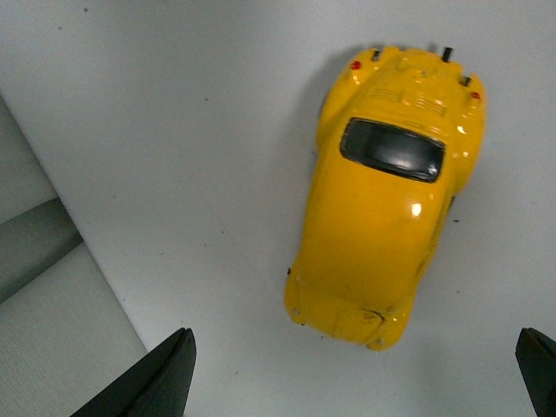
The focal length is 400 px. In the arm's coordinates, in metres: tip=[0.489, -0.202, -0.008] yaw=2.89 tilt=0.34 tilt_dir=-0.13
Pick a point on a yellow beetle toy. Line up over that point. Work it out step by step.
Yellow beetle toy: at (383, 201)
Spot straight below the gripper: (363, 291)
Gap right in the picture ≈ 0.001 m
Gap up in the picture ≈ 0.027 m
Picture right, in the arm's axes = (cos(yaw), sin(yaw)) = (cos(2.89), sin(2.89)) = (-0.969, 0.249)
Picture up, in the arm's axes = (-sin(yaw), cos(yaw)) = (-0.249, -0.969)
Move = gap right × picture right + gap up × picture up = 0.001 × (-0.969, 0.249) + 0.027 × (-0.249, -0.969) = (-0.008, -0.026) m
Target = tip + move = (0.489, -0.202) + (-0.008, -0.026) = (0.481, -0.228) m
Distance to move = √((-0.008)² + (-0.026)²) = 0.027 m
Lined up before the move (within 0.02 m)? 0.027 ≥ 0.02, so no
